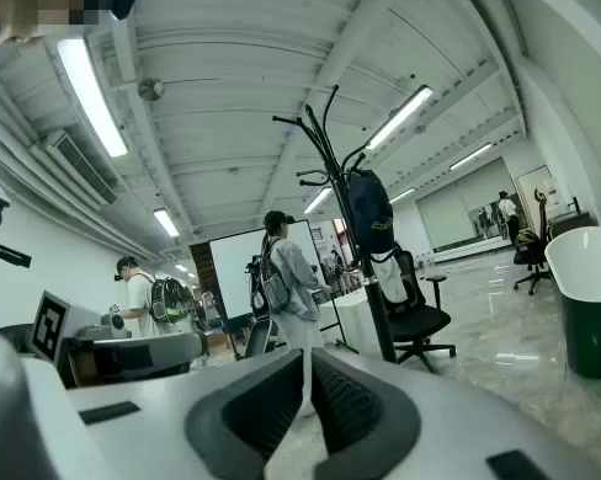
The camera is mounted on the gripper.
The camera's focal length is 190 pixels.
Which is further off, the dark bag @ <370, 211> or the surface at <472, 208>?
the surface at <472, 208>
What distance is there between the surface at <389, 100> and the dark bag @ <370, 211>?
2.70 meters
Is the surface at <286, 180> out past 1.6 meters from the camera? True or false?
true
Based on this photo, what's the distance between the surface at <472, 208> and the surface at <224, 249>?
6.16 meters
Give the depth of the surface at <411, 239> relative to the camera.
5.30 meters
Is the camera more than 5.8 meters away from the surface at <175, 174>? True or false?
false
